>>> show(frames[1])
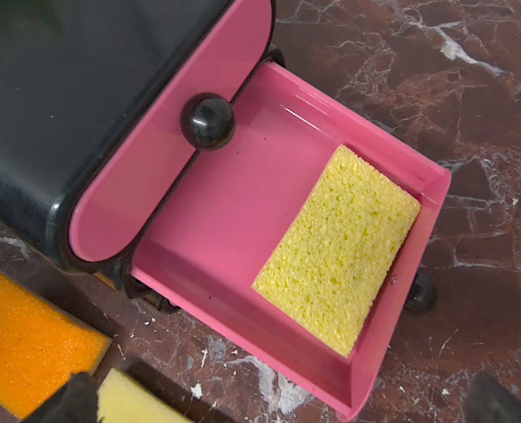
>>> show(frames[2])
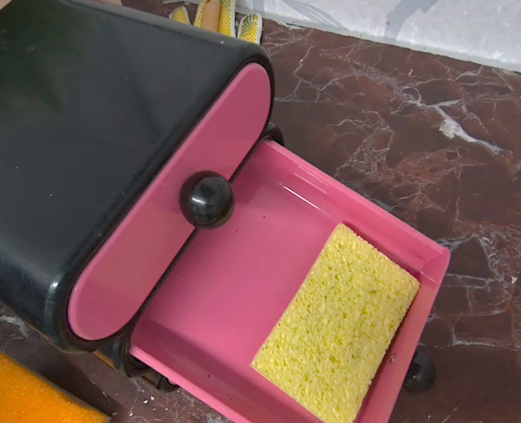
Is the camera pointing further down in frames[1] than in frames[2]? yes
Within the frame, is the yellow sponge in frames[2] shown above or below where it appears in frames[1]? below
